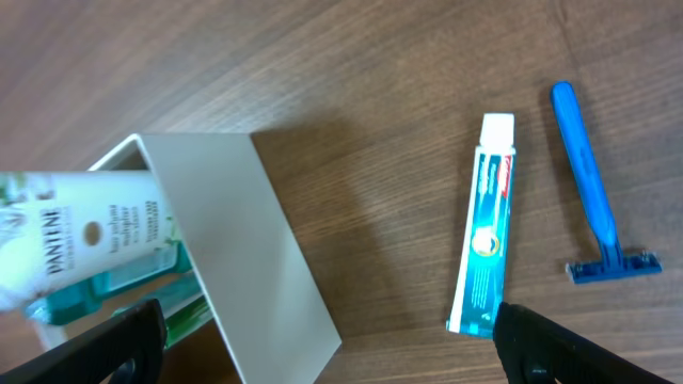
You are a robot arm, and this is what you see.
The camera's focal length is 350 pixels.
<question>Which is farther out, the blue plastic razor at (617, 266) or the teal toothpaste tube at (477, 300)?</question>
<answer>The teal toothpaste tube.</answer>
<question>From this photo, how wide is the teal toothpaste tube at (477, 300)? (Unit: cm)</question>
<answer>2.3 cm.</answer>
